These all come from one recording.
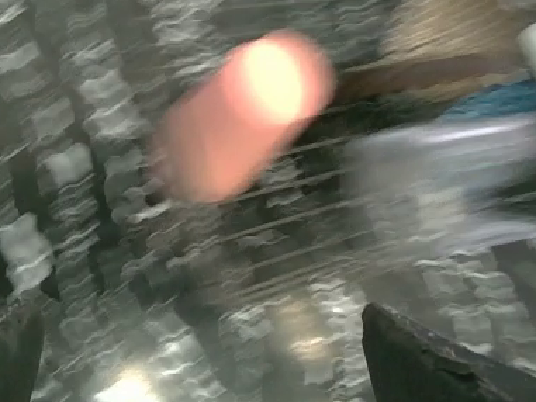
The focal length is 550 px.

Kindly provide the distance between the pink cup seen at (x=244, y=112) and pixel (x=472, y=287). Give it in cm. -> ~35.4 centimeters.
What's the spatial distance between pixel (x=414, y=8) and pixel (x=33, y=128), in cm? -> ~39.5 centimeters.
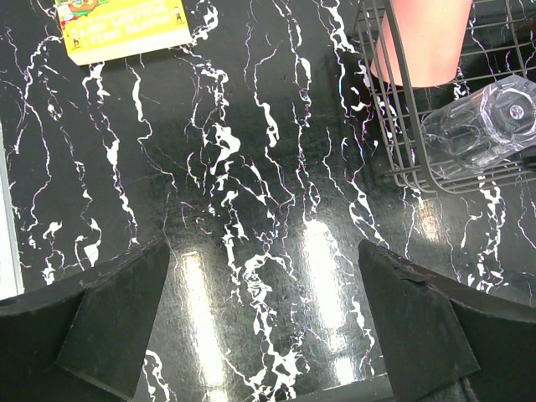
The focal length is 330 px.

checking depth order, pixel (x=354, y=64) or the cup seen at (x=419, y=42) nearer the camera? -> The cup seen at (x=419, y=42).
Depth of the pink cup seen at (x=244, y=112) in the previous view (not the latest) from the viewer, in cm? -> ~35.6 centimeters.
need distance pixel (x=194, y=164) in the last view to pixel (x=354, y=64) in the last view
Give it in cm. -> ~22.5 centimeters.
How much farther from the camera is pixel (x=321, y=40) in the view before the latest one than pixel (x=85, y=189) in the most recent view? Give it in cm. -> 25.7 centimeters.
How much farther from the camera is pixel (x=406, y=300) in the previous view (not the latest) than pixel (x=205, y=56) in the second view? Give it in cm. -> 16.5 centimeters.
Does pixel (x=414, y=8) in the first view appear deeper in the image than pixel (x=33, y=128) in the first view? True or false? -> True.
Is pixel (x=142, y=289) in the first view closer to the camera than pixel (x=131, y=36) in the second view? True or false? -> False.
